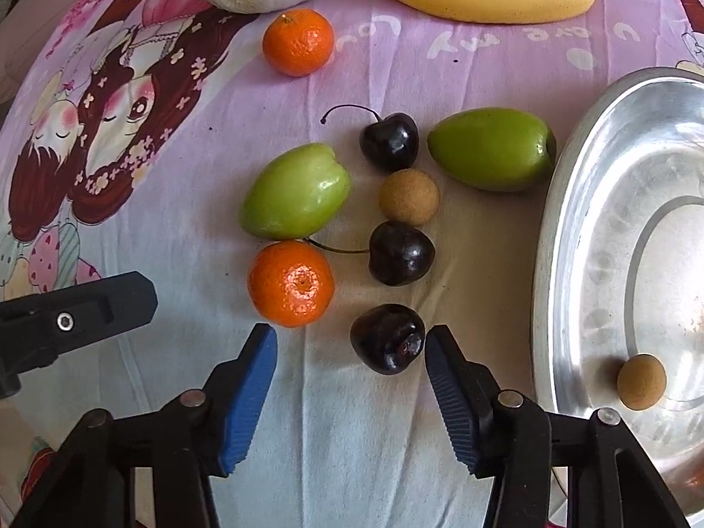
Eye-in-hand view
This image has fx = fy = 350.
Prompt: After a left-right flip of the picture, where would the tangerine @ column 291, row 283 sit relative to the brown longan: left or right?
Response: Right

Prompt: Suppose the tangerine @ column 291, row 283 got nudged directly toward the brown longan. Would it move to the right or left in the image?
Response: Right

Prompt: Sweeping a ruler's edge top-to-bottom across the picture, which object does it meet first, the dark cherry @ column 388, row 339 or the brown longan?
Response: The brown longan

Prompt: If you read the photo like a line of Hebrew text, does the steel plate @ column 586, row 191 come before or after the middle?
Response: Before

